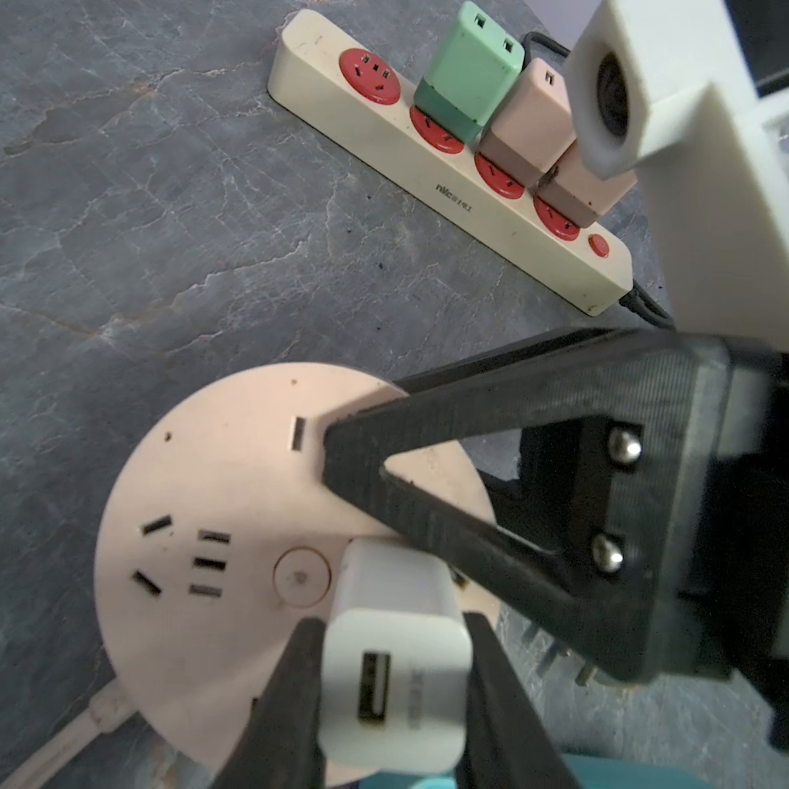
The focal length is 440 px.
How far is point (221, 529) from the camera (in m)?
0.103
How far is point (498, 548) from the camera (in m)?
0.089
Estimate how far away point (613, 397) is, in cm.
7.9
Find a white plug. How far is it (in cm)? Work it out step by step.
Position in the image: (398, 642)
Endpoints: (323, 651), (471, 662)
Span in the image = sqrt((471 - 323)**2 + (662 - 651)**2) = 148 px
Actual span ~ 2.3 cm
Distance from the camera = focal length * actual span / span in the image = 440 * 2.3 / 148 = 6.8 cm
